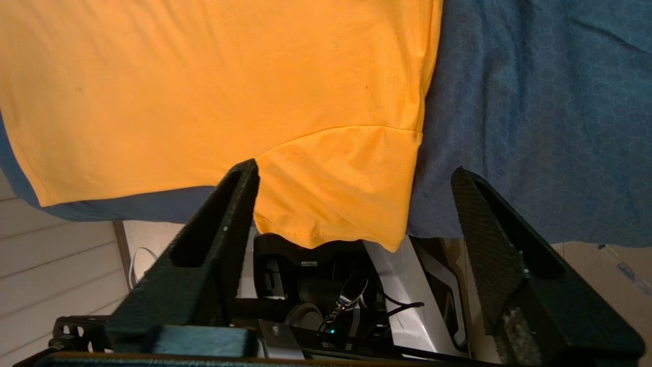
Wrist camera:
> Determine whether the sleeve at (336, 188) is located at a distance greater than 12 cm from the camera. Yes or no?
yes
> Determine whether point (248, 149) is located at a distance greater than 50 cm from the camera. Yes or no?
no
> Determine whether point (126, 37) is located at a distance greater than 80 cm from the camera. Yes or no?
no
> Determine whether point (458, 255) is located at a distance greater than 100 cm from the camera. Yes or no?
no
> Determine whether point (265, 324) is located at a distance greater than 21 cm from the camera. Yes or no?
yes
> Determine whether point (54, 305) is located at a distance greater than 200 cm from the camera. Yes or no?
no
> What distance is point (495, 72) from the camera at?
21 cm
